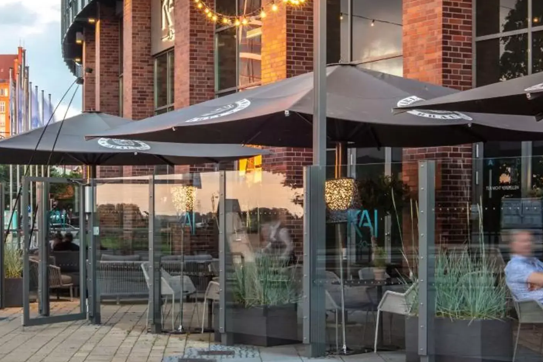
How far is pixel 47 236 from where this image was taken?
1511 centimetres

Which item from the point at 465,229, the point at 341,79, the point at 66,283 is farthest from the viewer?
the point at 66,283

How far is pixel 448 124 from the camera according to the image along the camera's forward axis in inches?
461

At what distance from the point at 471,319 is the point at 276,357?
2130mm

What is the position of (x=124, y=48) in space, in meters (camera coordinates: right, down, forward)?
(-3.69, -3.35, 28.74)

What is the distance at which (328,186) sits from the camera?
10.7 metres

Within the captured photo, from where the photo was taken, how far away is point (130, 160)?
18637 mm

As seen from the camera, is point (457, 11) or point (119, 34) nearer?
point (457, 11)

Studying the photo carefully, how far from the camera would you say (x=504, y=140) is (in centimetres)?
1333

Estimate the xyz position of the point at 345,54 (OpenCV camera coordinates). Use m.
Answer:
(1.23, -2.12, 18.72)

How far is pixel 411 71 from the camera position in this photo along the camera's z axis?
16200 mm

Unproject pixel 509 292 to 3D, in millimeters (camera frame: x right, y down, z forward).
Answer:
(1981, 926, 9188)

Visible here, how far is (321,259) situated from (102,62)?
73.5ft

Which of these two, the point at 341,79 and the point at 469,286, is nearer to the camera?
the point at 469,286

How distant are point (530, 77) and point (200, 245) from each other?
452 cm

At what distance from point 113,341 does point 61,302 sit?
5905 millimetres

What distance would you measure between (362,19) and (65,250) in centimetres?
616

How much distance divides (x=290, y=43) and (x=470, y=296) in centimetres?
1082

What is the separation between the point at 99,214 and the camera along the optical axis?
48.5ft

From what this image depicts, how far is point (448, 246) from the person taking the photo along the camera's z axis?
31.1 ft

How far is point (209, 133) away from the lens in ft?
40.7

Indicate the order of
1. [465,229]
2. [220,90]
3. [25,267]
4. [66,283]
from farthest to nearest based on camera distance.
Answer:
[220,90] > [66,283] > [25,267] > [465,229]
